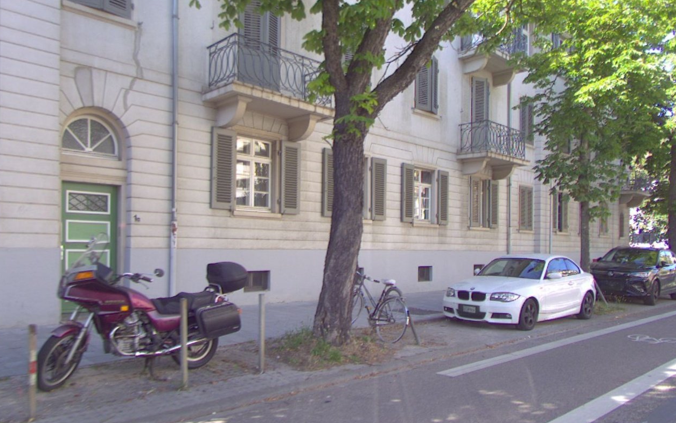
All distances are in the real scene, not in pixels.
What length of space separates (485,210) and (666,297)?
5978 mm

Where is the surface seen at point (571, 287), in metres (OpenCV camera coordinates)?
(4.77, 1.52, 11.41)

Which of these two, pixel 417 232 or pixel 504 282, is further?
pixel 417 232

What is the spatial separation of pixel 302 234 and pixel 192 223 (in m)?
3.09

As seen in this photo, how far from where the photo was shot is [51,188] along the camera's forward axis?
27.9 ft

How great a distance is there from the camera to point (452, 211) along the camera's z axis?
17.9m

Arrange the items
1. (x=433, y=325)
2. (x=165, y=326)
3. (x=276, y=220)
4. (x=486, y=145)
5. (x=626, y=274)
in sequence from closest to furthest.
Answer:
1. (x=165, y=326)
2. (x=433, y=325)
3. (x=276, y=220)
4. (x=626, y=274)
5. (x=486, y=145)

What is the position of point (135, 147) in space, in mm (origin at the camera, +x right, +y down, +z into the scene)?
(-3837, -1170, 9893)

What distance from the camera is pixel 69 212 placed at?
9299mm

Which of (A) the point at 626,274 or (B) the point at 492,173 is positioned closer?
(A) the point at 626,274

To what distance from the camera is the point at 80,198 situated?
31.1 feet

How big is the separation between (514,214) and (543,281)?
33.9 feet

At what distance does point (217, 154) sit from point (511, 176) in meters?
12.7

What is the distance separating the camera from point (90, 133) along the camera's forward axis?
36.7ft

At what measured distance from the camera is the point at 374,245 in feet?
49.0

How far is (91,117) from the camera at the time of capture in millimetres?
9722

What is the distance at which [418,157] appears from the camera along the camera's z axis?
1658 cm

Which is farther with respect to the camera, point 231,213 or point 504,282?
point 231,213

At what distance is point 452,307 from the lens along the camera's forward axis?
10.7m

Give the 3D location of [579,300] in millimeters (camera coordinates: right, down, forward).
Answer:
(5004, 1811, 11592)

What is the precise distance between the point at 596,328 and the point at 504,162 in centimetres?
972

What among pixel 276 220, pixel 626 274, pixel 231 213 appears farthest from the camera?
pixel 626 274

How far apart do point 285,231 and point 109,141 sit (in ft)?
14.2
